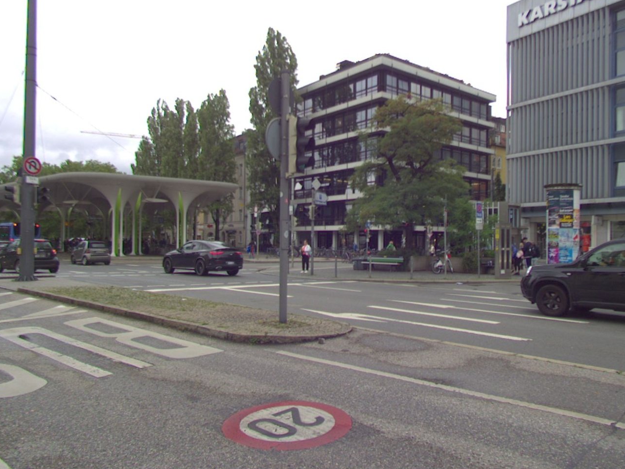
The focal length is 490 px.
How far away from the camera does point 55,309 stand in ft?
33.8

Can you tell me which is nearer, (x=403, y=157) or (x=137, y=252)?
(x=403, y=157)

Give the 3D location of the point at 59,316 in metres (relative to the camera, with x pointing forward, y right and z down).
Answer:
(9.43, -4.73, 1.48)

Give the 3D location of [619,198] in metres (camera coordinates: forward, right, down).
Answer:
(31.80, 20.64, -2.39)

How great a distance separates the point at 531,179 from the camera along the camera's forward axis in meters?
37.5

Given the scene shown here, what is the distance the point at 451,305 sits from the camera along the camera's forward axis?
11.7 m

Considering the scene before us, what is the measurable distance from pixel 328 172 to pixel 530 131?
1073 inches

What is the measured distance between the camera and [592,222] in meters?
35.1

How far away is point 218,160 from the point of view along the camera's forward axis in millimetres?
75483

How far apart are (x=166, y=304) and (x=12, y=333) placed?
289 cm

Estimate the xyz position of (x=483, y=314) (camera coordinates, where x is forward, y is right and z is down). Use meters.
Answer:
(10.10, 3.61, 1.63)

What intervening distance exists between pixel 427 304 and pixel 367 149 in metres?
16.0

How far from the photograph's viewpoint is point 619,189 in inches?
1285

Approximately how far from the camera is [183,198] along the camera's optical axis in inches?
1776

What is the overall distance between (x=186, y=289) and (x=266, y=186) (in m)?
46.6

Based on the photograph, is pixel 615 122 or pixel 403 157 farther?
pixel 615 122

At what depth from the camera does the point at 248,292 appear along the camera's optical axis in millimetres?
14775

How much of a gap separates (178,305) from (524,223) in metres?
35.2

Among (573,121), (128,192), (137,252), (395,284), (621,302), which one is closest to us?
(621,302)

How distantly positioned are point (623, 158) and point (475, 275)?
18.0 meters

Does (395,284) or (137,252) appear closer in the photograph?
(395,284)

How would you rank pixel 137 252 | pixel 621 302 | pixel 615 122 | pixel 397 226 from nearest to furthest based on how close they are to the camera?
pixel 621 302, pixel 397 226, pixel 615 122, pixel 137 252

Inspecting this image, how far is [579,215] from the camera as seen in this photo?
68.4ft
